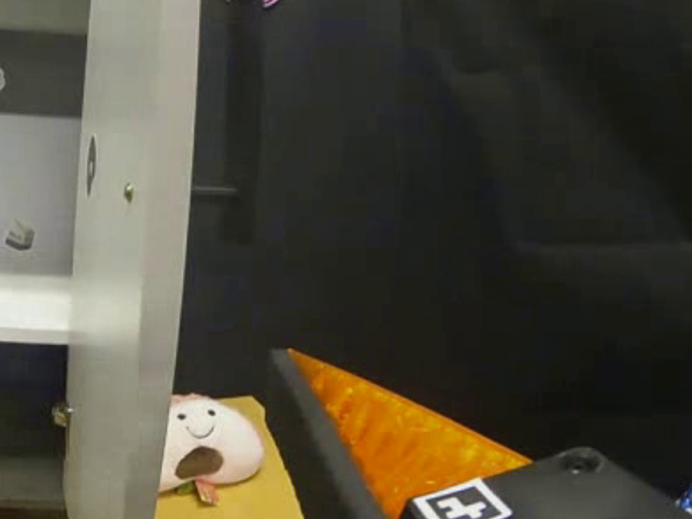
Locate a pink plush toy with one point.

(205, 443)

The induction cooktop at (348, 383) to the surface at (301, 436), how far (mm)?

not in frame

